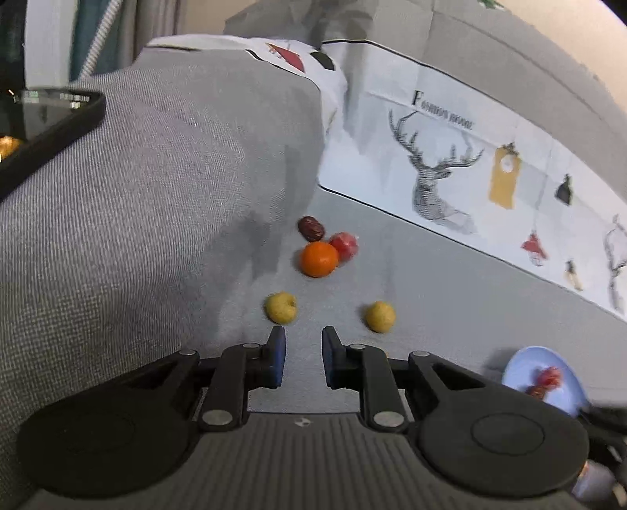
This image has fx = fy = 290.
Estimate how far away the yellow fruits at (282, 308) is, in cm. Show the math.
True size ≈ 2.7 cm
Edges: (264, 311), (297, 306)
Size in pixels = √((297 − 264)² + (311 − 306)²) = 33 px
Distance = focal length × true size / size in pixels = 290 × 2.7 / 33 = 23.7 cm
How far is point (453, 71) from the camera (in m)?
0.389
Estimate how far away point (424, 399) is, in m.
0.073
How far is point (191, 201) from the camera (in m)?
0.108
